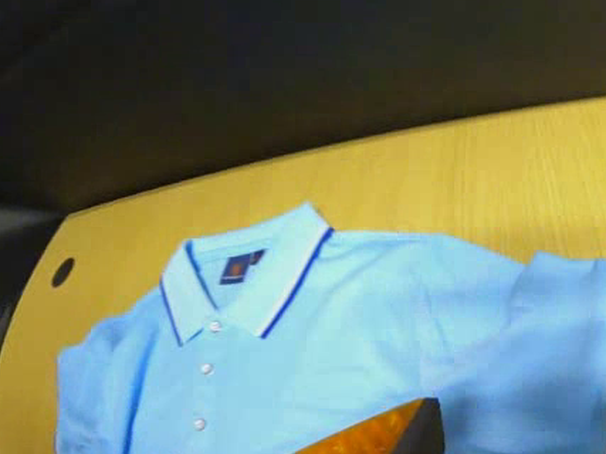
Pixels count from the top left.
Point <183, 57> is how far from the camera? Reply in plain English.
Point <183, 57> lies at roughly 375 millimeters from the camera.
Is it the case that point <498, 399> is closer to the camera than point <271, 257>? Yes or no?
yes
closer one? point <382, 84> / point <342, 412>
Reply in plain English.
Out of point <382, 84> and point <342, 412>, closest to the camera is point <342, 412>.
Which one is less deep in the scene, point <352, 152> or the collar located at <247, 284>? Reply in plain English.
Looking at point <352, 152> and the collar located at <247, 284>, the camera sits closer to the collar located at <247, 284>.
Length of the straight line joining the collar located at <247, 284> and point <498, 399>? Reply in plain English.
The 3D distance between the collar located at <247, 284> and point <498, 399> comes to 214 millimeters.
